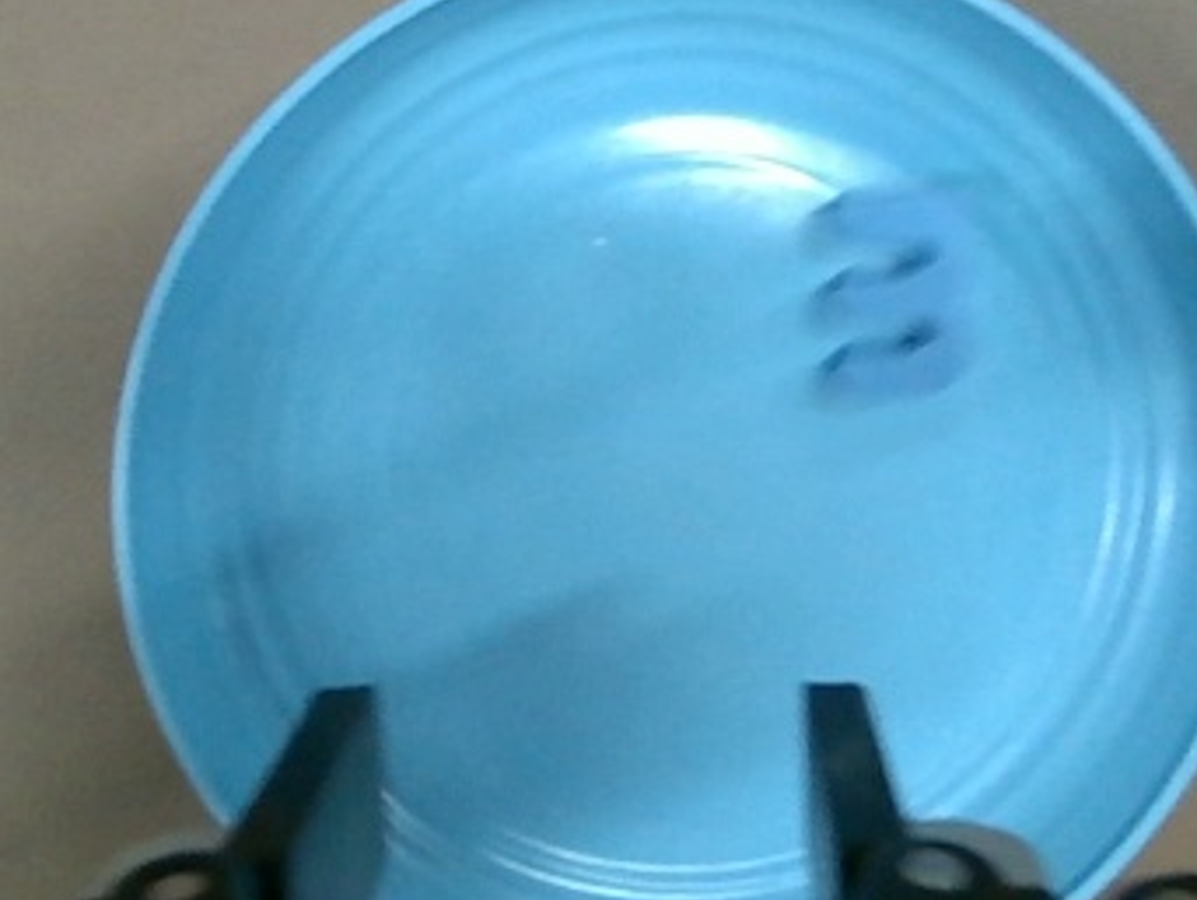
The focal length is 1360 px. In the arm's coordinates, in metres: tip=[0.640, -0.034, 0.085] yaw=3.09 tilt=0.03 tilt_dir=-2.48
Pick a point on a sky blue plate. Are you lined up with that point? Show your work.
Sky blue plate: pixel (498, 457)
Spot straight below the gripper: (607, 532)
Gap right in the image ≈ -0.019 m
Gap up in the image ≈ 0.015 m
Image right, in the arm's axes = (cos(yaw), sin(yaw)) = (cos(3.09), sin(3.09)) = (-0.999, 0.052)
Image up, in the arm's axes = (-sin(yaw), cos(yaw)) = (-0.052, -0.999)
Move = gap right × image right + gap up × image up = -0.019 × (-0.999, 0.052) + 0.015 × (-0.052, -0.999) = (0.018, -0.016) m
Target = tip + move = (0.640, -0.034) + (0.018, -0.016) = (0.658, -0.050) m
Distance to move = √(0.018² + (-0.016)²) = 0.024 m
Lined up (within 0.02 m)? 0.024 ≥ 0.02, so no
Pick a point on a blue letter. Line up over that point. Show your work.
Blue letter: pixel (887, 295)
Spot straight below the gripper: (607, 532)
Gap right in the image ≈ 0.051 m
Gap up in the image ≈ 0.044 m
Image right, in the arm's axes = (cos(yaw), sin(yaw)) = (cos(3.09), sin(3.09)) = (-0.999, 0.052)
Image up, in the arm's axes = (-sin(yaw), cos(yaw)) = (-0.052, -0.999)
Move = gap right × image right + gap up × image up = 0.051 × (-0.999, 0.052) + 0.044 × (-0.052, -0.999) = (-0.053, -0.041) m
Target = tip + move = (0.640, -0.034) + (-0.053, -0.041) = (0.587, -0.075) m
Distance to move = √((-0.053)² + (-0.041)²) = 0.067 m
Lined up already (within 0.02 m)? 0.067 ≥ 0.02, so no
